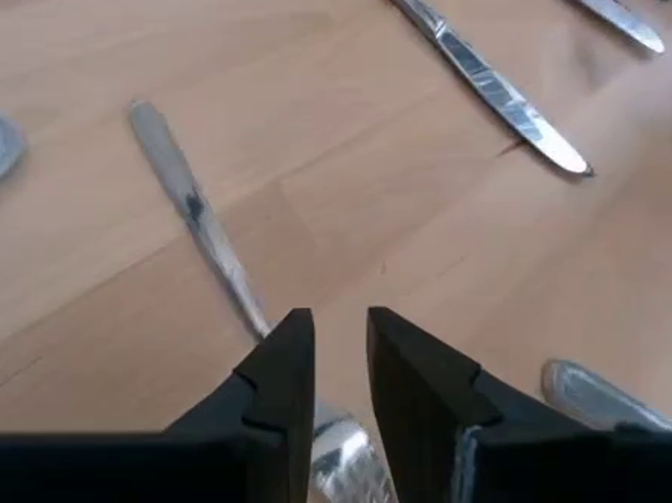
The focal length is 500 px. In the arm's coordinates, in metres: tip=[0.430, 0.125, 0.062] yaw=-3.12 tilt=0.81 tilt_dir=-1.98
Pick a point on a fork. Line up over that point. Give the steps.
Fork: pixel (201, 229)
Where the gripper would land: (246, 367)
Error right in the picture ≈ -0.019 m
Error up in the picture ≈ 0.044 m
Picture right, in the arm's axes = (cos(yaw), sin(yaw)) = (cos(-3.12), sin(-3.12)) = (-1.000, -0.022)
Picture up, in the arm's axes = (-sin(yaw), cos(yaw)) = (0.022, -1.000)
Move = error right · picture right + error up · picture up = -0.019 · (-1.000, -0.022) + 0.044 · (0.022, -1.000) = (0.020, -0.044) m
Target = tip + move = (0.430, 0.125) + (0.020, -0.044) = (0.450, 0.081) m
Distance to move = √(0.020² + (-0.044)²) = 0.048 m
Lined up before the move (within 0.02 m)? 0.048 ≥ 0.02, so no
